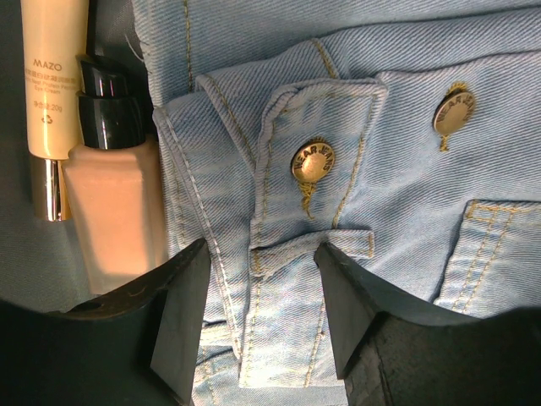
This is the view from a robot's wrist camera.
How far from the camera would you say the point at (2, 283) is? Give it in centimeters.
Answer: About 17.0 cm.
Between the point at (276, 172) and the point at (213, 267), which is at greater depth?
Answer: My answer is the point at (213, 267).
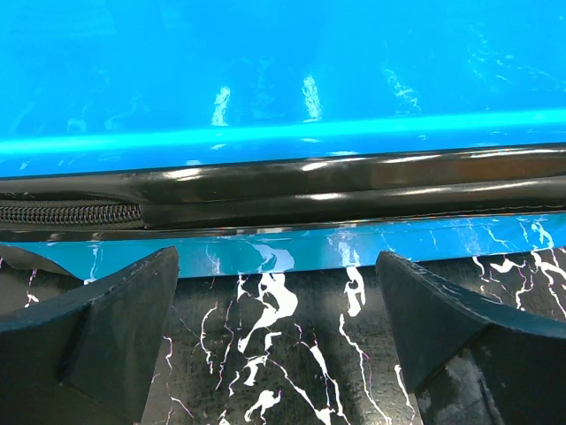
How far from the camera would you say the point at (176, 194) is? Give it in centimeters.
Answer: About 13.4 cm.
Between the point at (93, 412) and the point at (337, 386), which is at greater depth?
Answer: My answer is the point at (337, 386).
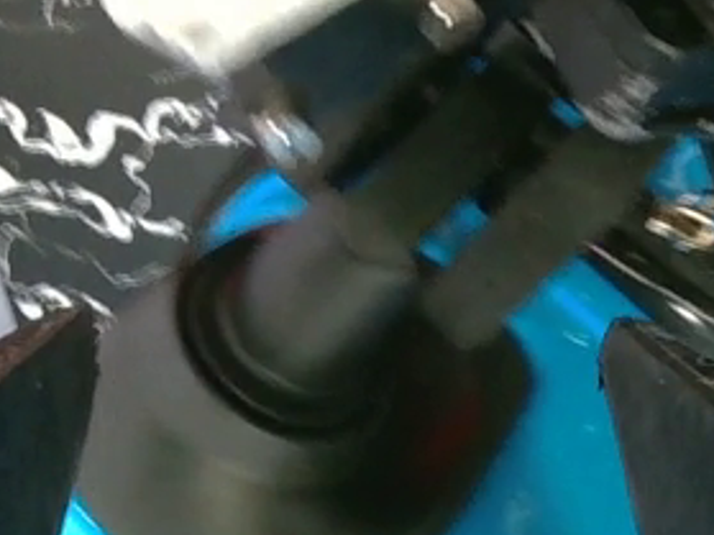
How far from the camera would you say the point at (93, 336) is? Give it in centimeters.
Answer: About 15.3 cm.
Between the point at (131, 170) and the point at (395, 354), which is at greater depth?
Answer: My answer is the point at (131, 170).
